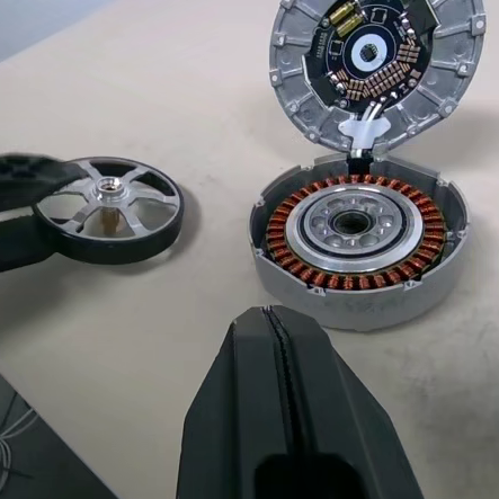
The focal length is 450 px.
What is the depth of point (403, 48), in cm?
20.1
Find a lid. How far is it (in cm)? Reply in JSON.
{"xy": [368, 72], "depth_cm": 21.1}
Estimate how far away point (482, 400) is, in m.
0.158
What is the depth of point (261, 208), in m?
0.218
